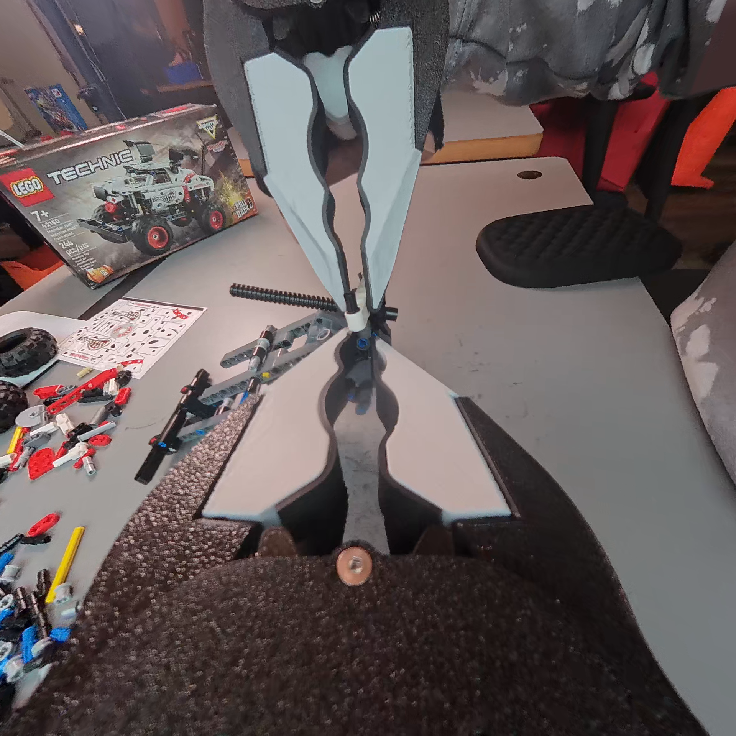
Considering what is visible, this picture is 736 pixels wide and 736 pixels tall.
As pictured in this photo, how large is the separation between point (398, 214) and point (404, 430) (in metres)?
0.091

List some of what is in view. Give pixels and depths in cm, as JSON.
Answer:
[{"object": "sticker sheet", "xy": [131, 334], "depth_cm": 33.8}]

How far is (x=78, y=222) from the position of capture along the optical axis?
1.211ft

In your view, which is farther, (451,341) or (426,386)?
(451,341)

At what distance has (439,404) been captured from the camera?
93 mm

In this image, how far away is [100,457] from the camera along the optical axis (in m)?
0.237

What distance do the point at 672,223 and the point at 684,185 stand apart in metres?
0.489

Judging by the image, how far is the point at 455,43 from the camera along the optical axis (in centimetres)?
19.0

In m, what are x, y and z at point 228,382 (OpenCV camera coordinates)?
(-0.087, 0.009, 0.193)

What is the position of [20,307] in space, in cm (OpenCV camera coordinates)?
(-45.9, -8.0, 40.8)

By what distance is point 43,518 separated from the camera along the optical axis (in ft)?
0.688

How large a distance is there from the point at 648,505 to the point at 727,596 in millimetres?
43

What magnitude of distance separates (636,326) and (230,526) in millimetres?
327

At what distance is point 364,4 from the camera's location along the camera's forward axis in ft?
0.367

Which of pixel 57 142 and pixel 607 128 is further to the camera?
pixel 607 128

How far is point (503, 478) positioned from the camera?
0.071 metres

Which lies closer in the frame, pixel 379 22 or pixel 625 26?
pixel 379 22

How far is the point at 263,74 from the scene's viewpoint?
119mm
